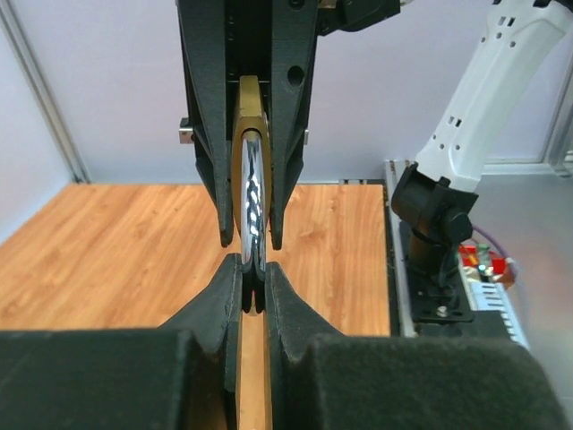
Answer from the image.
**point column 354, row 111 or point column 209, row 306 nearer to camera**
point column 209, row 306

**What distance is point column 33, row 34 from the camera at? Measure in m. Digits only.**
0.743

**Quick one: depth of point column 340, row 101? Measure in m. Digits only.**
0.754

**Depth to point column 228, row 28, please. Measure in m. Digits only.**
0.183

